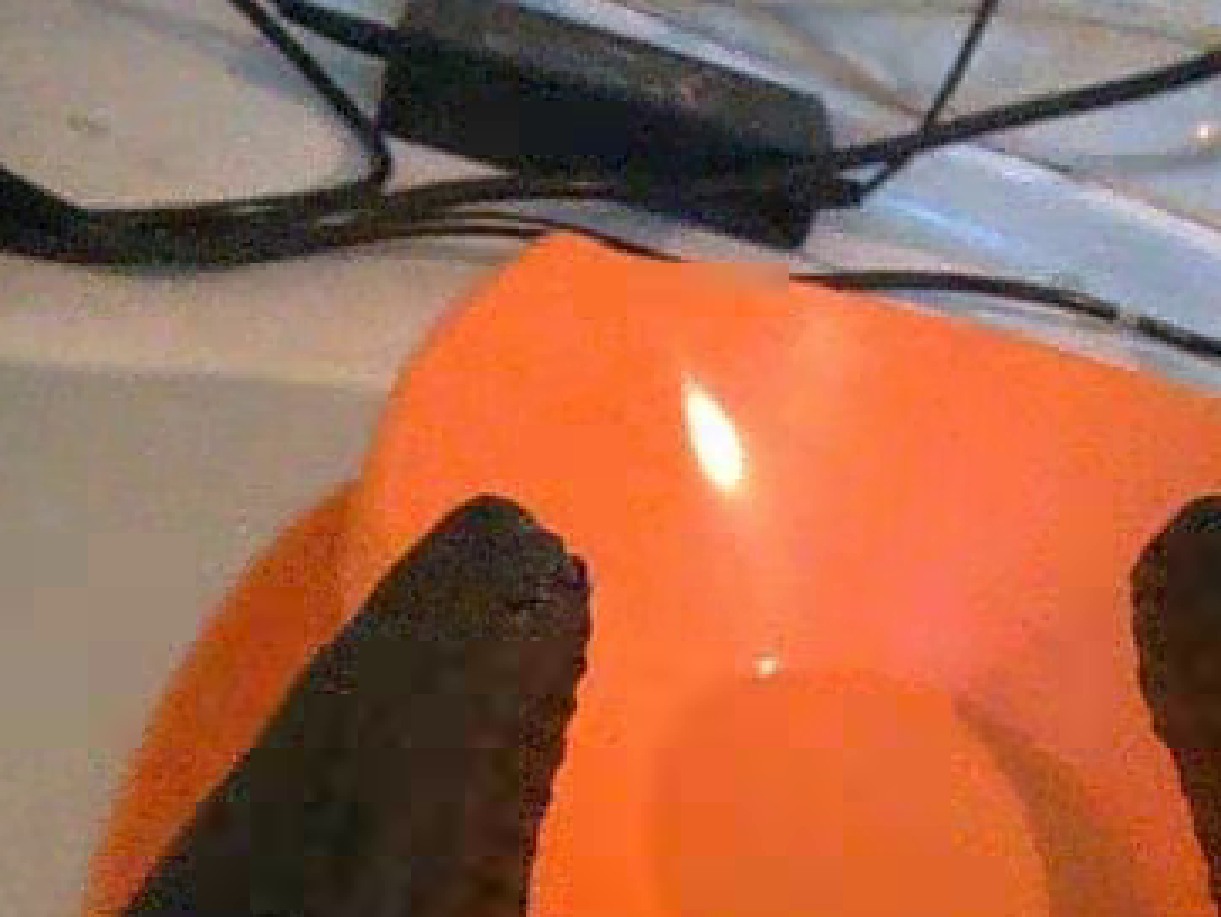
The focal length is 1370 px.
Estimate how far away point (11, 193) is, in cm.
28.5
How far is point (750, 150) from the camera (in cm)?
40.2
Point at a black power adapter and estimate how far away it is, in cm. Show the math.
Location: (500, 82)
Edge pixels: (386, 48), (850, 189)
Size in the image = √((850 − 386)² + (189 − 48)²) = 485 px
True size ≈ 14.2 cm
Depth = focal length × true size ÷ size in the image = 1370 × 14.2 ÷ 485 = 40.1 cm
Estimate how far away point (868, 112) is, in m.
0.431
